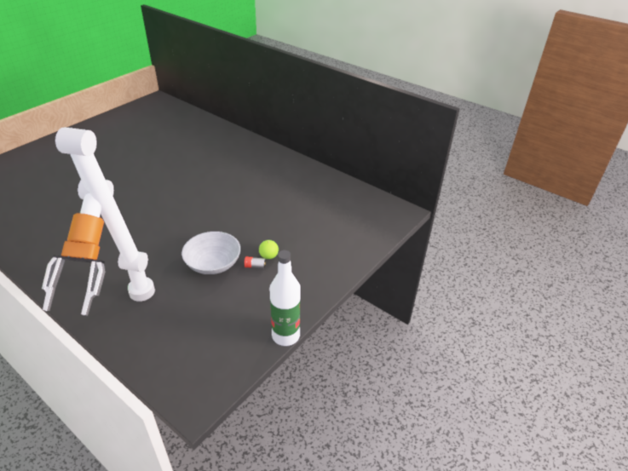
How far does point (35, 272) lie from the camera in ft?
5.04

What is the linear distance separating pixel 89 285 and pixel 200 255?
0.50m

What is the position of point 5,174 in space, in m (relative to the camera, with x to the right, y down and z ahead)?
(-1.195, -0.238, 1.930)

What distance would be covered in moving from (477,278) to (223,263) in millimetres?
1394

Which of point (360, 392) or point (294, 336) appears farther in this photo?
point (360, 392)

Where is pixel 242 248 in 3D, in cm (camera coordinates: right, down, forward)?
(-23.5, 4.2, 164.3)

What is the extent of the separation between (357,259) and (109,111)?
1472 mm

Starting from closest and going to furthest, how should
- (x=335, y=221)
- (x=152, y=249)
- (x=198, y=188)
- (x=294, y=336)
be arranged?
(x=294, y=336) < (x=152, y=249) < (x=335, y=221) < (x=198, y=188)

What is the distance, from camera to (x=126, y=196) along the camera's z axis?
1.84 metres

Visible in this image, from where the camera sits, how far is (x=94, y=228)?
1.16 m

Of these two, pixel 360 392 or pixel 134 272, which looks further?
pixel 360 392

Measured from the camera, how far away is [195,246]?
1.60 meters

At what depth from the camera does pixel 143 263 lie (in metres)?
1.40

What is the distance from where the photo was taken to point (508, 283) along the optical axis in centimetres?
243.5

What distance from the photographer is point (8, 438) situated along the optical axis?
178.2 cm

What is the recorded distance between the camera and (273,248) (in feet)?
5.17

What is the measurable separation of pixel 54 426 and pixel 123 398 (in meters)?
1.11

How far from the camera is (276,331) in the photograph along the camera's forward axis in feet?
4.35

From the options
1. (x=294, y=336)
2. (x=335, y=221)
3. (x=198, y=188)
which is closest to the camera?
(x=294, y=336)

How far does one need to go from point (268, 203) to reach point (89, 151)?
2.715ft

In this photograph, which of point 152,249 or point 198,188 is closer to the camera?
point 152,249

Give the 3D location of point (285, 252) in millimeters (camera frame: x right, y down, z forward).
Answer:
(-69, 41, 1190)

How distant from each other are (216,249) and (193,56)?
104.9 cm
